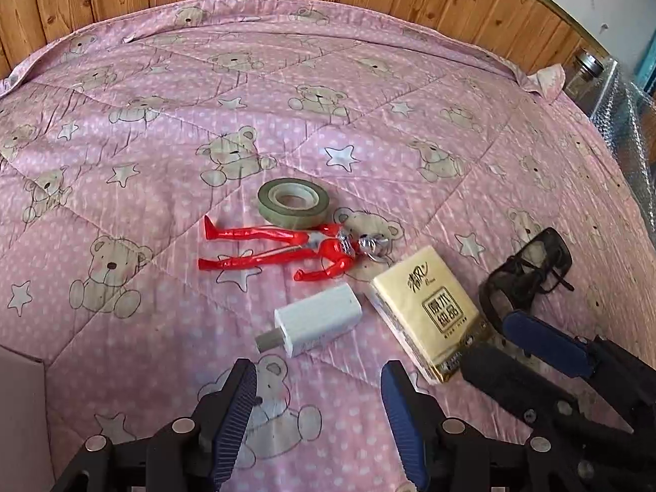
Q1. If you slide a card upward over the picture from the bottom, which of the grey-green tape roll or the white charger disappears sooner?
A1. The white charger

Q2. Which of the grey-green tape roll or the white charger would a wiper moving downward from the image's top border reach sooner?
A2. The grey-green tape roll

